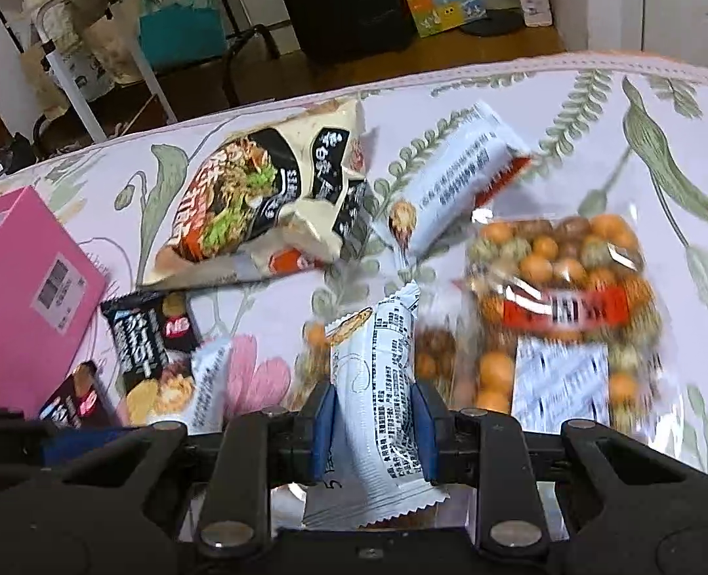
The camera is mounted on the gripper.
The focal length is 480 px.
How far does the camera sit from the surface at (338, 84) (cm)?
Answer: about 140.7 cm
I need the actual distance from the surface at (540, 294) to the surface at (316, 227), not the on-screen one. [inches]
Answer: about 4.9 in
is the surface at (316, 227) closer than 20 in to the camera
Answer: yes
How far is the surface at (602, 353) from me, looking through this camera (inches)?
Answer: about 7.2 in
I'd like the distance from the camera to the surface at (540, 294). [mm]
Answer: about 205 mm
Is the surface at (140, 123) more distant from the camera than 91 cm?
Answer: yes
